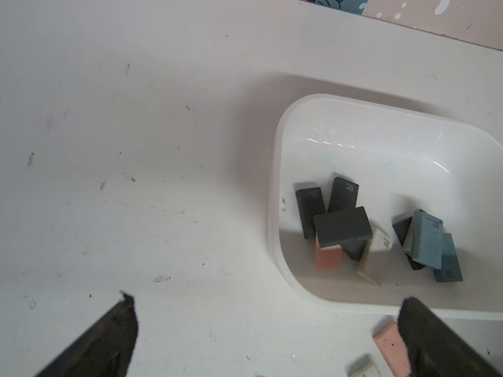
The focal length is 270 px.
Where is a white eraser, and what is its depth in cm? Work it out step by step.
Position in the image: (373, 264)
Opposite edges: (367, 281), (383, 233)
Size in the image = sqrt((383 - 367)^2 + (281 - 233)^2) = 51 px
Actual size ≈ 4.6 cm
Depth = focal length * actual size / size in the image = 270 * 4.6 / 51 = 24.4 cm
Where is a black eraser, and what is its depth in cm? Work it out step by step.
Position in the image: (343, 228)
Opposite edges: (316, 237), (370, 227)
Size in the image = sqrt((370 - 316)^2 + (237 - 227)^2) = 55 px
Actual size ≈ 4.6 cm
Depth = focal length * actual size / size in the image = 270 * 4.6 / 55 = 22.6 cm
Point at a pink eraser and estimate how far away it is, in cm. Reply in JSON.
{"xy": [389, 341], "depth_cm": 24.2}
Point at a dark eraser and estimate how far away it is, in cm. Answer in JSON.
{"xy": [308, 196], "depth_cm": 26.7}
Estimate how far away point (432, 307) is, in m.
0.211
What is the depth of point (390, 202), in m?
0.296
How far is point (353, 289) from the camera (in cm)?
25.5
